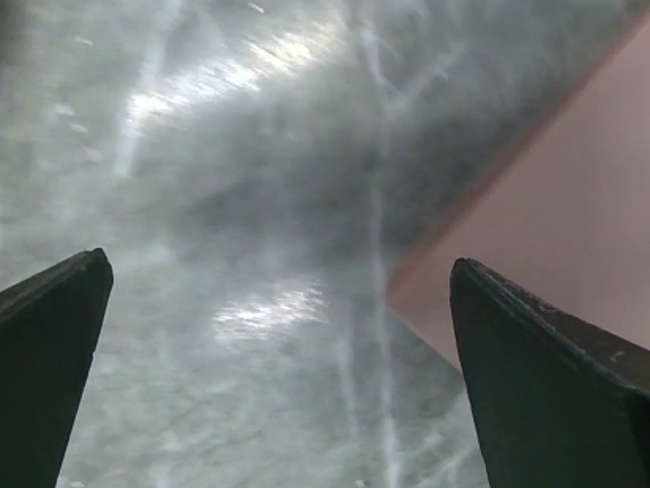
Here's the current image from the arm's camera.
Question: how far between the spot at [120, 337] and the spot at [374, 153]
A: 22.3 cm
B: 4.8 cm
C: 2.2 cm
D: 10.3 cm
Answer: D

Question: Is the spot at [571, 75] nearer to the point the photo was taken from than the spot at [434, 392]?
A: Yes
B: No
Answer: A

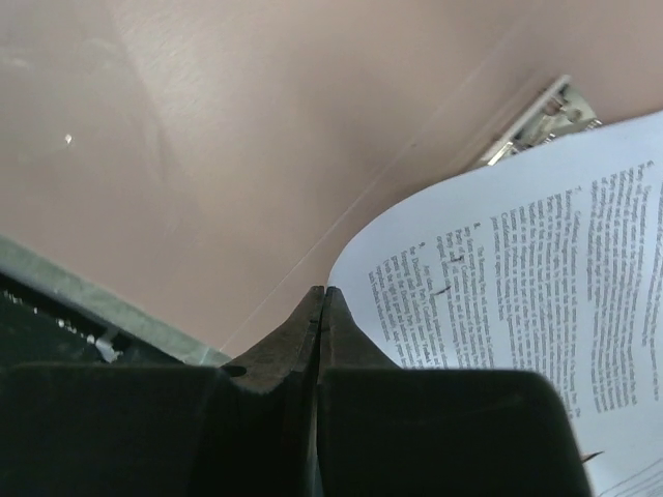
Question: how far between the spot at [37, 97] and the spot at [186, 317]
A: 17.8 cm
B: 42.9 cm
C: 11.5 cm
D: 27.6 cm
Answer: C

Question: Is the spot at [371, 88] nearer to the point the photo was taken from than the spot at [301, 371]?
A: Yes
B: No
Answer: B

